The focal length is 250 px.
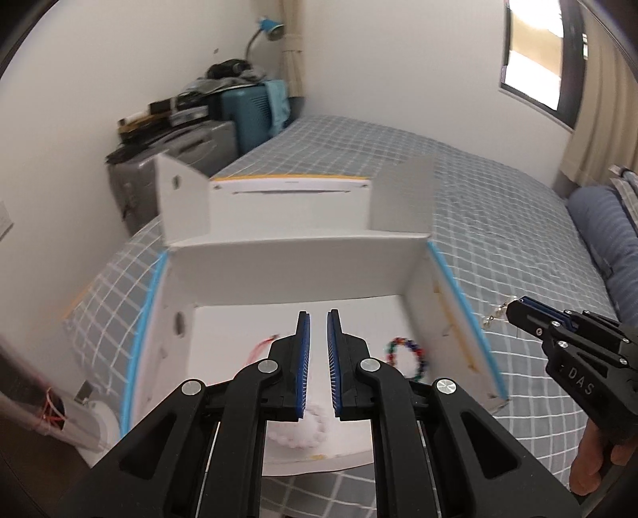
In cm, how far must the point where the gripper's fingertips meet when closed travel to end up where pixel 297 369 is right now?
5.4

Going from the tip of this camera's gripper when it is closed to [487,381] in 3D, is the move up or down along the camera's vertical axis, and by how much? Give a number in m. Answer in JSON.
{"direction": "down", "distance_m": 0.086}

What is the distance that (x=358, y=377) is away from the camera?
7.3cm

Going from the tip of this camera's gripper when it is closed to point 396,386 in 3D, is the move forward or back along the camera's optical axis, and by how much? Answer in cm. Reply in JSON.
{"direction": "back", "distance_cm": 6.7}

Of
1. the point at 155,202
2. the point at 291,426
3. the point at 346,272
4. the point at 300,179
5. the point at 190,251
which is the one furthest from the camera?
the point at 155,202

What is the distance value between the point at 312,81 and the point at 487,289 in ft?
4.014

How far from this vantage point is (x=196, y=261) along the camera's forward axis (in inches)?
10.84

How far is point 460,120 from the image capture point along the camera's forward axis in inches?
34.90

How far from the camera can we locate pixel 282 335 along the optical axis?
31.9 cm

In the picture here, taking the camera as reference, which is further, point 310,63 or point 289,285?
point 310,63

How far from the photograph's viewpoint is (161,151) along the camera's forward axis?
54.8 cm

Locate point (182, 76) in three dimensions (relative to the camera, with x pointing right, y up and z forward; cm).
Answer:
(-54.1, 74.2, 65.4)

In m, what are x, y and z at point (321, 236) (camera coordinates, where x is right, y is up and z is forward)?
(0.005, 0.029, 0.282)

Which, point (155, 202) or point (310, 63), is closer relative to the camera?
point (155, 202)

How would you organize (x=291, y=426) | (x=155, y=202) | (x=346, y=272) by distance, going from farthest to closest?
(x=155, y=202) → (x=346, y=272) → (x=291, y=426)

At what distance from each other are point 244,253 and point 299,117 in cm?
119.3

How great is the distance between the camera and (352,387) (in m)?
0.069

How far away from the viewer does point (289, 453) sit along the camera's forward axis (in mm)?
210

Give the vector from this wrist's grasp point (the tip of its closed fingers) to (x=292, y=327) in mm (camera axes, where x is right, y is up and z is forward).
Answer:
(-34, -56, 199)

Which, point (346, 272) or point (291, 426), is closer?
point (291, 426)

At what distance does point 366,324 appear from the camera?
0.340 meters

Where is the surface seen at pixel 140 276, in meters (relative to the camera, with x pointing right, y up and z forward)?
(-0.317, -0.027, 0.357)

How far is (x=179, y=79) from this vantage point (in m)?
0.654

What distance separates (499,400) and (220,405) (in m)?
0.243

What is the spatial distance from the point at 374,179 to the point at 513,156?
3.321ft

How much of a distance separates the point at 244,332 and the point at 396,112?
117.5 cm

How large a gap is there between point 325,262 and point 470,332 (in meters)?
0.194
